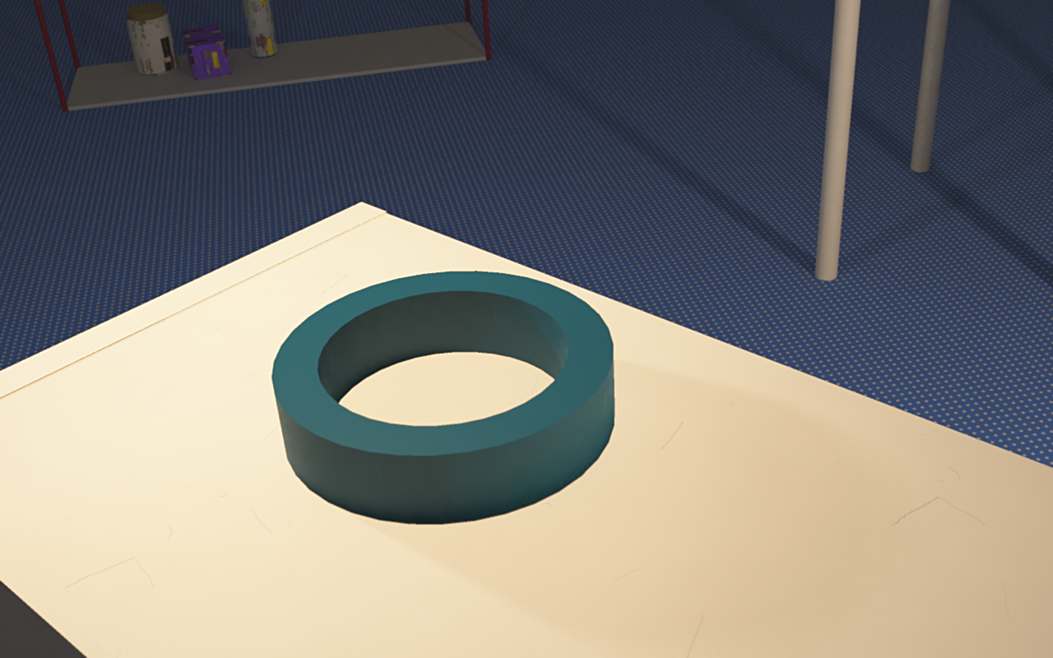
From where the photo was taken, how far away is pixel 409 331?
412 mm

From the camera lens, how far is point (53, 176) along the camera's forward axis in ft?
6.70

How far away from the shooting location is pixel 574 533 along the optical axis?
0.34m

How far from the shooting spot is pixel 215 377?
16.34 inches

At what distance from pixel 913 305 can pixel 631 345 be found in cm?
120.8

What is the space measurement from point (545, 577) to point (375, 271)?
0.605 ft

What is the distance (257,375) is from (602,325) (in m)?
0.12

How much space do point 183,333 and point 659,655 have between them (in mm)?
225

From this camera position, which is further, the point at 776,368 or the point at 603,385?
the point at 776,368

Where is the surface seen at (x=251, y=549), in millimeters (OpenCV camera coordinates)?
(-75, 60, 339)

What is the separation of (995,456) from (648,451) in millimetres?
99

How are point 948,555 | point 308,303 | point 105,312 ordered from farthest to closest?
1. point 105,312
2. point 308,303
3. point 948,555

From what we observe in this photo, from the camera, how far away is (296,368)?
372 mm

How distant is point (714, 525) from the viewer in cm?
33.7

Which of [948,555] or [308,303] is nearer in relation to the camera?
[948,555]

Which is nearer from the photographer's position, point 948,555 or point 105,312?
point 948,555

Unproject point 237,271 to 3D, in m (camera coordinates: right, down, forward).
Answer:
(-0.112, -0.022, 0.479)

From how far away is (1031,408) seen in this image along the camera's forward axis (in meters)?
1.34

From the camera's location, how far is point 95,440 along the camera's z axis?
387 millimetres

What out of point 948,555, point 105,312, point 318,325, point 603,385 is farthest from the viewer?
point 105,312

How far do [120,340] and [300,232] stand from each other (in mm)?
94

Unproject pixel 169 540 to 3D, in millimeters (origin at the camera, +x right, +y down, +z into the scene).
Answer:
(-99, 59, 344)

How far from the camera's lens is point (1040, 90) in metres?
2.13
